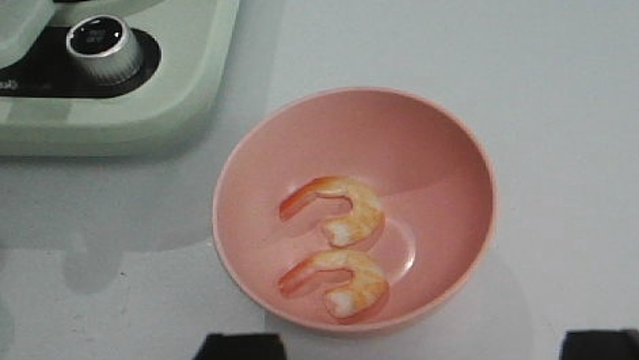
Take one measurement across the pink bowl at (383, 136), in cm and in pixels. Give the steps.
Actual span ≈ 13.2 cm
Opposite edges: (213, 211), (495, 211)
Span in the image = 495 − 213 = 282 px
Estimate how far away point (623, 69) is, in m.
0.432
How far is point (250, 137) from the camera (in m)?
0.336
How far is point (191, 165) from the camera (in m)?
0.402
